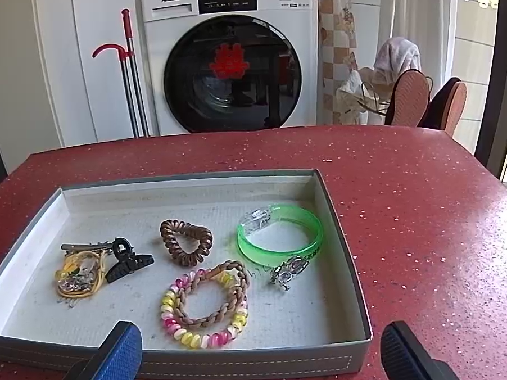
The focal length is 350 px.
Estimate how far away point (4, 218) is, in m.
0.372
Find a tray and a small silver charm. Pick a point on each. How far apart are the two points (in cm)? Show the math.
Tray: at (313, 328), depth ≈ 23.0 cm
Small silver charm: at (295, 265), depth ≈ 26.5 cm
Offset in the image plane ≈ 4.2 cm
Depth offset = 26.5 − 23.0 = 3.5 cm
Straight-line distance = √(offset in the image plane² + depth offset²) = √(4.2² + 3.5²) = 5.5 cm
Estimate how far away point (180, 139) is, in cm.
52.3
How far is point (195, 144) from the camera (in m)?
0.503
